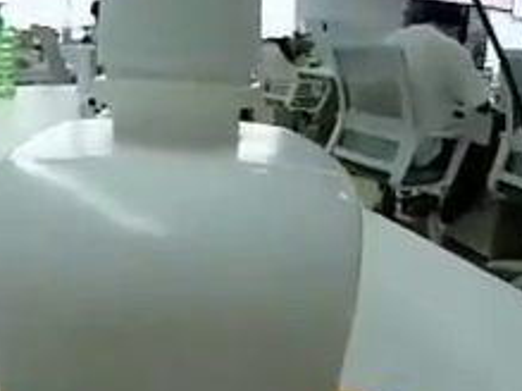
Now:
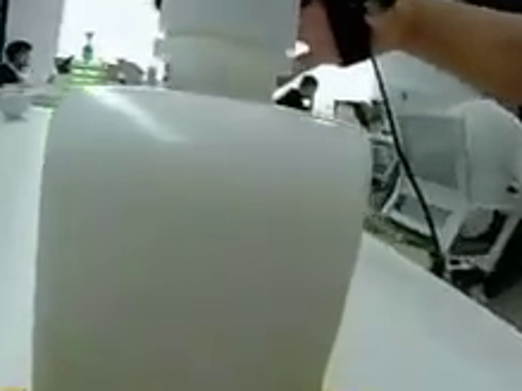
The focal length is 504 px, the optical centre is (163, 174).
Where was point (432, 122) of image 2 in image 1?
[367, 54]
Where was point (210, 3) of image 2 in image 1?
moved
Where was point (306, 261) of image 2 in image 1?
moved
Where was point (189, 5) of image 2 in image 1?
moved
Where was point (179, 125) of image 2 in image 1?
moved
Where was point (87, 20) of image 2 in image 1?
out of view
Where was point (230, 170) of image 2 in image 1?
moved
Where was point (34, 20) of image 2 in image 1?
out of view
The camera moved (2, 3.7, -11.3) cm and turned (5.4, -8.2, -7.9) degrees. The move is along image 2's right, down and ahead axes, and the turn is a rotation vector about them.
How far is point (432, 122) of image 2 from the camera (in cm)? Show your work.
Match in image 1: (367, 54)
Lens distortion: too large to triangulate
Estimated depth ≈ 189.3 cm
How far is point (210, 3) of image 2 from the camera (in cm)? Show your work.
Match in image 1: it moved, so can't triangulate
Estimated depth ≈ 8.5 cm
